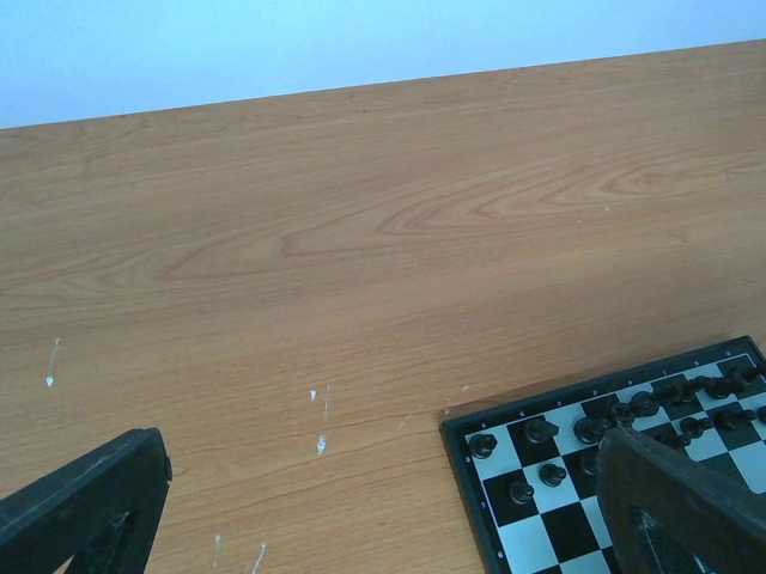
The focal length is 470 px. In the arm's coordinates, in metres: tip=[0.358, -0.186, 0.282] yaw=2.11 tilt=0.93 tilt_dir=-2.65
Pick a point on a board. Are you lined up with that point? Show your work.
Board: pixel (548, 535)
Where the gripper would land, going straight down: (356, 518)
Error right in the picture ~ 0.132 m
Error up in the picture ~ -0.010 m
Picture right, in the arm's axes = (cos(yaw), sin(yaw)) = (cos(2.11), sin(2.11)) = (-0.513, 0.858)
Picture up, in the arm's axes = (-sin(yaw), cos(yaw)) = (-0.858, -0.513)
Move = error right * picture right + error up * picture up = 0.132 * (-0.513, 0.858) + (-0.010) * (-0.858, -0.513) = (-0.059, 0.118) m
New position = tip + move = (0.358, -0.186) + (-0.059, 0.118) = (0.299, -0.068) m
Length of the move = sqrt((-0.059)**2 + 0.118**2) = 0.132 m
Lined up (within 0.02 m)? 0.132 >= 0.02, so no
